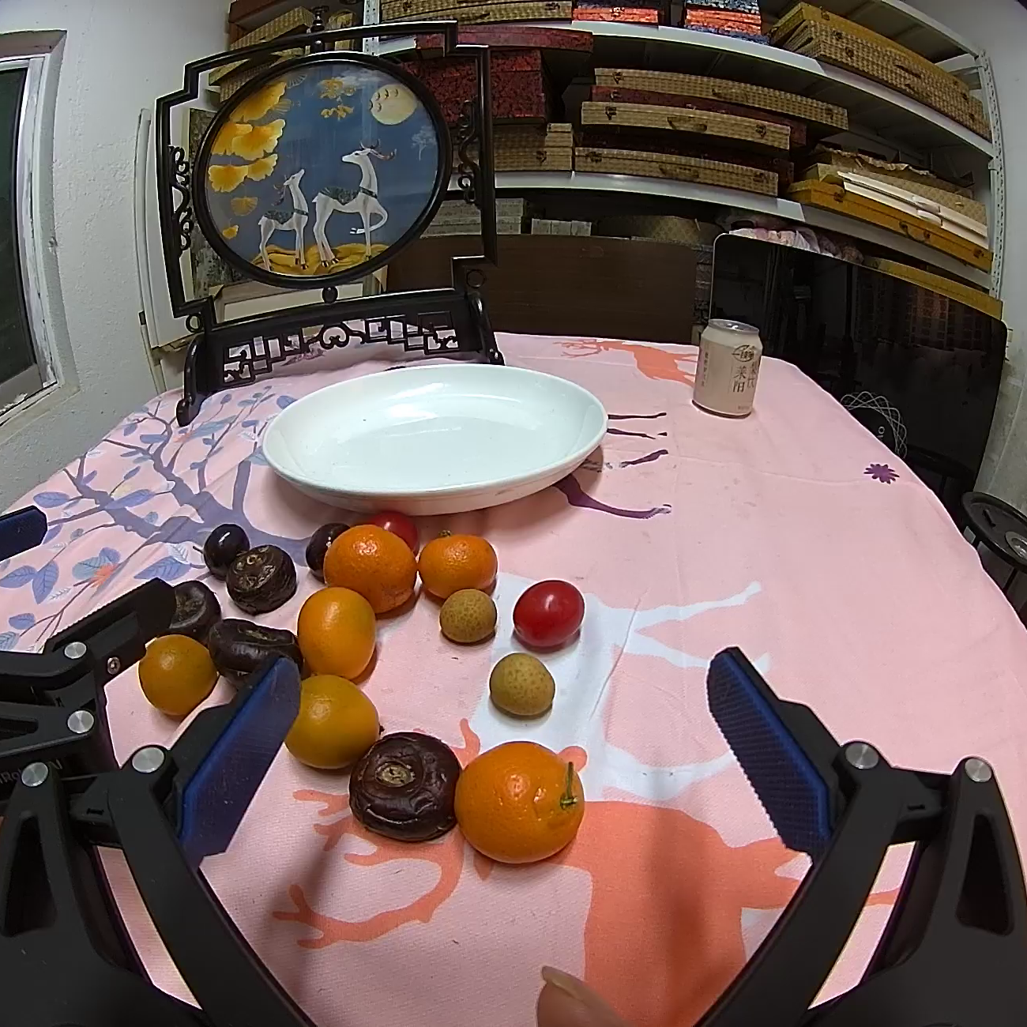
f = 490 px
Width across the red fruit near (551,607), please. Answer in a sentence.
I'd say 3.1 centimetres.
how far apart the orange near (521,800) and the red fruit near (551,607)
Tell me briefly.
Looks like 9.5 centimetres.
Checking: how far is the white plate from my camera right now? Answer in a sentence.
It's 38.5 centimetres away.
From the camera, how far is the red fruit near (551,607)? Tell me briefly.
Approximately 20.6 centimetres.
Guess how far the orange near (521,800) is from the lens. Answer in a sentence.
The orange near (521,800) sits about 12.2 centimetres away.
